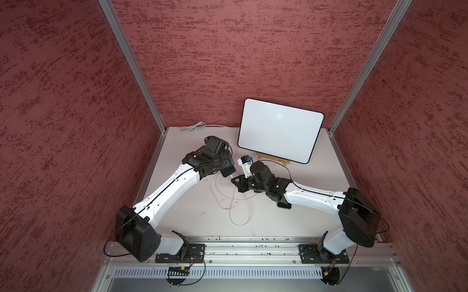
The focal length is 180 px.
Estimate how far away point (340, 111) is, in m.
1.126
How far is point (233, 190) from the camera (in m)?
0.936
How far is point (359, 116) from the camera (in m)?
0.995
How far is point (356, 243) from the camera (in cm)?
47.2
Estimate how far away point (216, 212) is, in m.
0.870
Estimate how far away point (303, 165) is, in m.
1.004
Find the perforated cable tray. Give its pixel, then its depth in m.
(153, 272), 0.709 m
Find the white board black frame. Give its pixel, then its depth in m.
(284, 132), 0.918 m
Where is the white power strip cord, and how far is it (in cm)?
(200, 124), 121.2 cm
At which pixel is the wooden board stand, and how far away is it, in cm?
(285, 162), 102.2 cm
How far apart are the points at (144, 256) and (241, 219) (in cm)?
48.9
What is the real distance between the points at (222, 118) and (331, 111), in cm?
72.8
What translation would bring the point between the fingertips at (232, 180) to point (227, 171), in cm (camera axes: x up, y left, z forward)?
4.5, 2.2, -0.5
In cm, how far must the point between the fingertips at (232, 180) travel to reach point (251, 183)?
13.5
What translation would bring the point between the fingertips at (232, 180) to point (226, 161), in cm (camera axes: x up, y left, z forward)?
10.0, 2.0, -10.1
